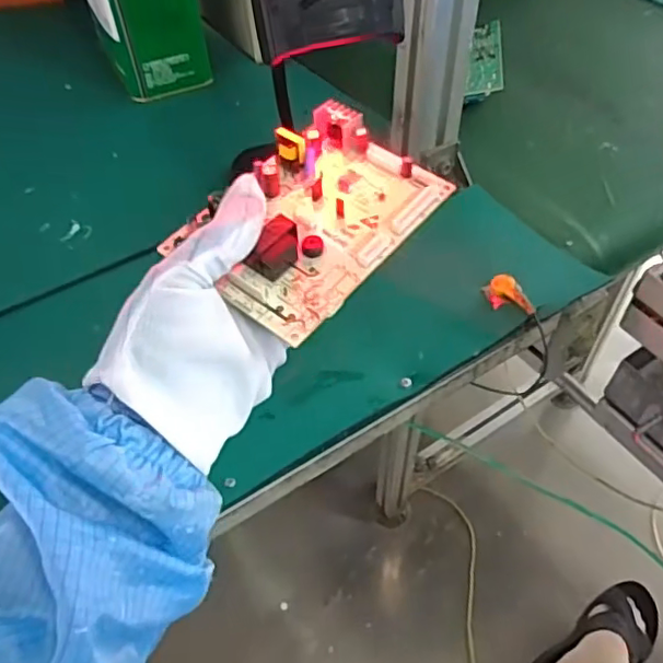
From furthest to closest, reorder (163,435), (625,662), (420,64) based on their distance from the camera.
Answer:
(625,662)
(420,64)
(163,435)

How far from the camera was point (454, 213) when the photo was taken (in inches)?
19.10

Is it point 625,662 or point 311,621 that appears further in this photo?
point 311,621

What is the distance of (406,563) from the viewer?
3.503 feet

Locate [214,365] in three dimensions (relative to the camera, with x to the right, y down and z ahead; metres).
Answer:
(-0.054, 0.016, 0.292)

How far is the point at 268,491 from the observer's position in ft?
1.193

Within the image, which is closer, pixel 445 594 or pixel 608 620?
pixel 608 620

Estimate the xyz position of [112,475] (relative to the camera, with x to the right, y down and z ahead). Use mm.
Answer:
(-88, 58, 251)

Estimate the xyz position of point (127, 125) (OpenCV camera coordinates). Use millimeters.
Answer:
(-200, -202, 614)

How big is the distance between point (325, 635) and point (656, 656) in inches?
29.52

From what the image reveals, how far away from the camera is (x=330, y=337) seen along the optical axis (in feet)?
1.407

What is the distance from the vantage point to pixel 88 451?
0.250 metres

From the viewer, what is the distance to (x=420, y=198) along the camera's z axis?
34.9 cm

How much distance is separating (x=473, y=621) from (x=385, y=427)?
76.2cm

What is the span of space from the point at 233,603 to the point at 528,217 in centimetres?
80.1

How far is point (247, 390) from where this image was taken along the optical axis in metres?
0.307

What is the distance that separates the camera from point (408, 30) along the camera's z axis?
451 mm

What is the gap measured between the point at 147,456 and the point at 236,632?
0.848 meters

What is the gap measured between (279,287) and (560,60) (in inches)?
18.50

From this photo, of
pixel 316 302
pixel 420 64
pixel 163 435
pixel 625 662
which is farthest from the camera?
pixel 625 662

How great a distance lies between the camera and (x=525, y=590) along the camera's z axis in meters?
1.050

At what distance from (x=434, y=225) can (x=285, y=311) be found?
0.206 m
